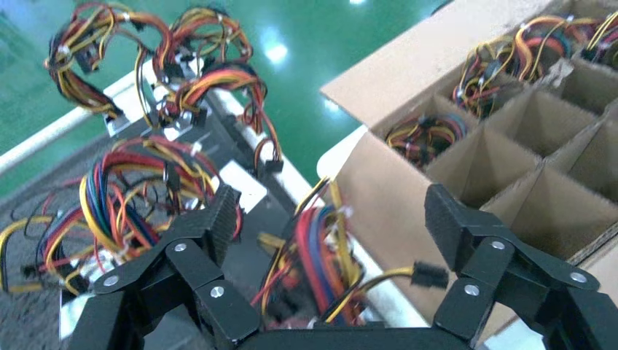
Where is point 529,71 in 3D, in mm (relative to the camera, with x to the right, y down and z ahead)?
(305, -148, 436)

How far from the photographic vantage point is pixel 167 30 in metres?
0.382

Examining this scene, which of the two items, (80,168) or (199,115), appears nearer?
(199,115)

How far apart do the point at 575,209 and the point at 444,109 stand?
182mm

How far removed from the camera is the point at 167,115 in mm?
388

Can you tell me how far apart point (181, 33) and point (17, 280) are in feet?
1.574

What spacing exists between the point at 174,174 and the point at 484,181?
37.4 cm

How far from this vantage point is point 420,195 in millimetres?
346

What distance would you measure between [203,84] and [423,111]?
0.283 meters

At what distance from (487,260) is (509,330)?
1.638 feet

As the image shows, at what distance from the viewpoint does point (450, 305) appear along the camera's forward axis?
0.081m

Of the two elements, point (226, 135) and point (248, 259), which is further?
point (226, 135)

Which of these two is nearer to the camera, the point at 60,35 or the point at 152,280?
the point at 152,280

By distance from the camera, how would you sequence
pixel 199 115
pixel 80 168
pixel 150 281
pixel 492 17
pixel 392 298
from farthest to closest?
pixel 80 168 > pixel 492 17 > pixel 199 115 > pixel 392 298 > pixel 150 281

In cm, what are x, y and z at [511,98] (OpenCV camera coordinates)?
(26.0, -10.3, 40.6)

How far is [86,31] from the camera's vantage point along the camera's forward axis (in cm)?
32.4

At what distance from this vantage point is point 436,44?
47.0 centimetres

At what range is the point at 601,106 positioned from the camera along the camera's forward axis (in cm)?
40.1

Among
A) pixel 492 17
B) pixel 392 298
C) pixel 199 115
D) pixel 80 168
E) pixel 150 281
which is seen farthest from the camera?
pixel 80 168

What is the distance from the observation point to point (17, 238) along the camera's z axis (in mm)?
558

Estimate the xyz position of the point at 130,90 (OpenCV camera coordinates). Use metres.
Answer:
(-0.267, -0.132, 0.471)

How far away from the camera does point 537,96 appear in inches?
15.36

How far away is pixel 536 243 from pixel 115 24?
21.94 inches
